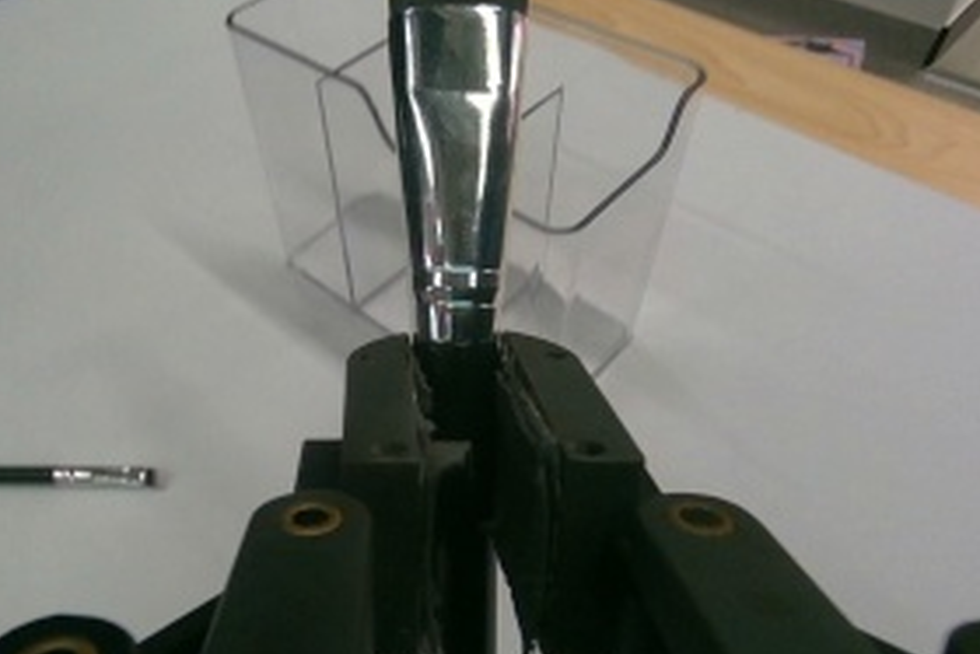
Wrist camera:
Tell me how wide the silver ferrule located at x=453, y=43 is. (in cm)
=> 1.3 cm.
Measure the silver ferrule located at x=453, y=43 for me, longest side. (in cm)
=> 4.0 cm.
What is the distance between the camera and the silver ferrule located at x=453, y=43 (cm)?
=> 8.9 cm.
